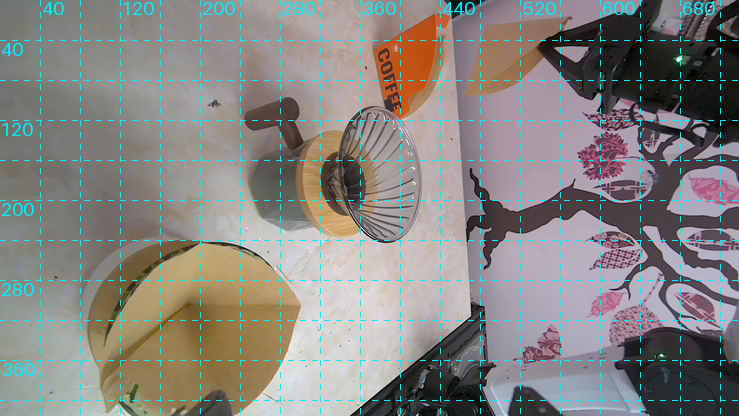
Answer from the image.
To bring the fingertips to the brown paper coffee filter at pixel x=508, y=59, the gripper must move 180 mm right, 113 mm up and 361 mm forward.
